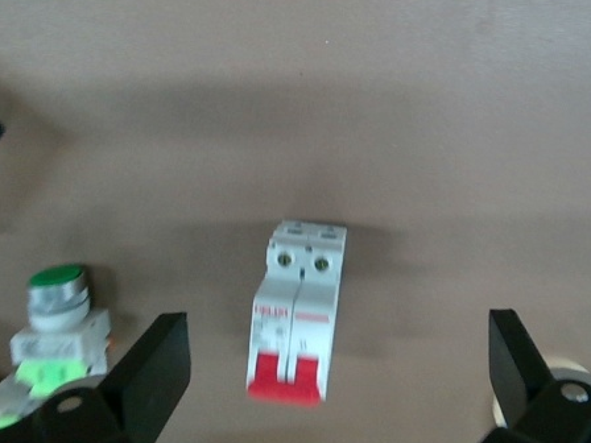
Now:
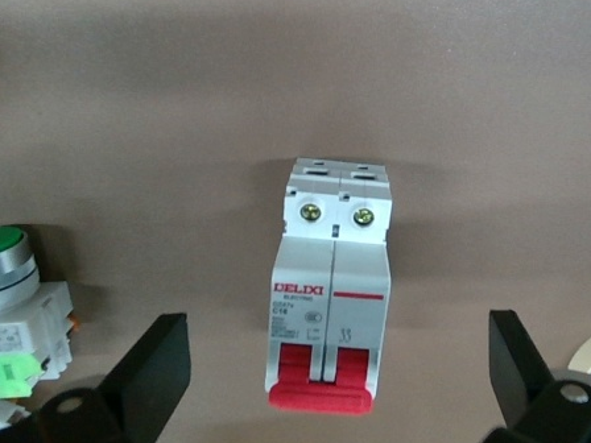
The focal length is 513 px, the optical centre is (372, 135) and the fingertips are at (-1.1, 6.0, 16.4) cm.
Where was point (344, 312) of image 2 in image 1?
[302, 329]
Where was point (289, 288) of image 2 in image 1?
[265, 310]
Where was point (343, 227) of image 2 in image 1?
[307, 271]
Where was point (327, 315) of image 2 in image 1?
[290, 331]
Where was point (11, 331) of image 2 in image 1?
[67, 343]
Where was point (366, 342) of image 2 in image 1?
[317, 351]
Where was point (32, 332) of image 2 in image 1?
[81, 346]
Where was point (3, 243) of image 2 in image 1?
[67, 276]
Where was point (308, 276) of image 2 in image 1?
[278, 302]
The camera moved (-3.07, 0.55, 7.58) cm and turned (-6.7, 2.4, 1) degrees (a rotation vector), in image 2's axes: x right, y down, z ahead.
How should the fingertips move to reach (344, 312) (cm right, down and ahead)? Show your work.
In image 1: (302, 329)
Lens distortion: small
Corrected for the turn = (302, 329) rotated by (6.7, -2.4, -1) degrees = (286, 265)
Parallax in x = 286 - 344 = -58 px
Pixels from centre = 286 - 372 = -86 px
Depth = (focal length * move right - pixels from centre * move ahead) / parallax = (513 * (-3.07) - (-86) * 7.58) / (-58) = (-1574.91 - (-651.88)) / (-58) = -923.03 / (-58) = 15.9 cm
Right of the camera = (x - centre x) * depth / focal length = (344 - 372) * 15.9 / 513 = -0.9 cm
Down from the camera = (y - centre y) * depth / focal length = (312 - 135) * 15.9 / 513 = 5.5 cm
Offset = (right, down, depth) - fingertips = (-0.9, 5.5, 15.9) - (-1.1, 6.0, 16.4) = (0.2, -0.5, -0.5) cm
Between the fingers? yes
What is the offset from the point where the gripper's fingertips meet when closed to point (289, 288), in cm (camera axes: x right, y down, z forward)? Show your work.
In image 1: (265, 310)
Lens distortion: small
Corrected for the turn = (265, 310) rotated by (6.7, -2.4, -1) degrees = (249, 249)
Parallax in x = 249 - 289 = -40 px
Pixels from centre = 249 - 372 = -123 px
Depth = (focal length * move right - pixels from centre * move ahead) / parallax = (513 * (-3.07) - (-123) * 7.58) / (-40) = (-1574.91 - (-932.34)) / (-40) = -642.57 / (-40) = 16.1 cm
Right of the camera = (x - centre x) * depth / focal length = (289 - 372) * 16.1 / 513 = -2.6 cm
Down from the camera = (y - centre y) * depth / focal length = (288 - 135) * 16.1 / 513 = 4.8 cm
Offset = (right, down, depth) - fingertips = (-2.6, 4.8, 16.1) - (-1.1, 6.0, 16.4) = (-1.5, -1.2, -0.3) cm
Between the fingers? maybe
